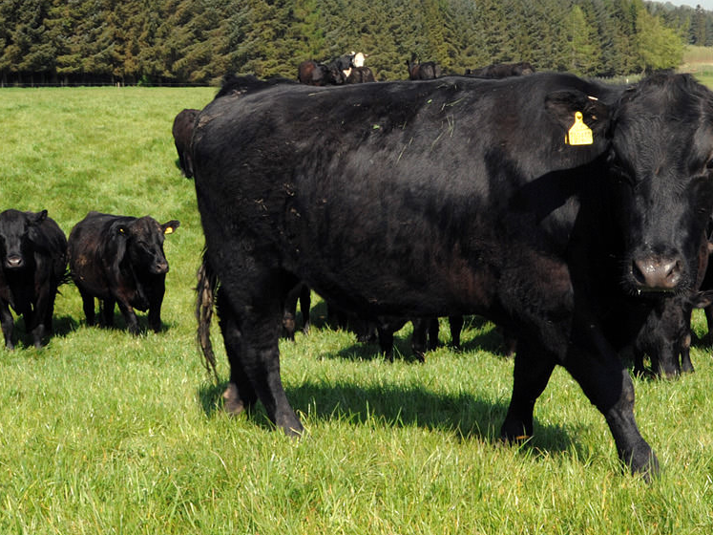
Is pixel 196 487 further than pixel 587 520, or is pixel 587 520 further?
pixel 196 487

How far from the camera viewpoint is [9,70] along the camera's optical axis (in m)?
68.8

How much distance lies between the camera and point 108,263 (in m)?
14.4

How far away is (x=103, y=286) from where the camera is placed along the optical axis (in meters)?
14.6

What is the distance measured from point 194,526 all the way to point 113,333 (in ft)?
35.4

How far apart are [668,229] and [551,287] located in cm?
83

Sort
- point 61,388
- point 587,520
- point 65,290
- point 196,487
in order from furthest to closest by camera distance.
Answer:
point 65,290
point 61,388
point 196,487
point 587,520

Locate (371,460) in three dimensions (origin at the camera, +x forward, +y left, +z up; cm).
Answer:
(516, -10, -107)

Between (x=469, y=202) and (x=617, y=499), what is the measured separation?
6.29 feet

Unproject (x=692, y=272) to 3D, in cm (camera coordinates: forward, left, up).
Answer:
(461, -178, -3)

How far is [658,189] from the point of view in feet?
14.8

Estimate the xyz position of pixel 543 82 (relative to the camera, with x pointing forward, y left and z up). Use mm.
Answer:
(5316, -1142, 1123)

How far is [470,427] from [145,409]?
240 cm

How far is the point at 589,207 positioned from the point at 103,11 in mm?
72372

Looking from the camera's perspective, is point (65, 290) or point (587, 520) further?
point (65, 290)

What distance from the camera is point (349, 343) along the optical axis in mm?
12346

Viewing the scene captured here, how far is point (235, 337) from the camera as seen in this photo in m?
6.50

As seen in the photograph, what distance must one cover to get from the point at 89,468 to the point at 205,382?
10.5 ft

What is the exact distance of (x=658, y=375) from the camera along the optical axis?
874cm

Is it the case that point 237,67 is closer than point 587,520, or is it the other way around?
point 587,520

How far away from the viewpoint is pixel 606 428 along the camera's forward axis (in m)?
6.45

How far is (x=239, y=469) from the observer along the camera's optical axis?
5038 millimetres

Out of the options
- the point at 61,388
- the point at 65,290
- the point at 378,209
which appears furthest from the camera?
the point at 65,290
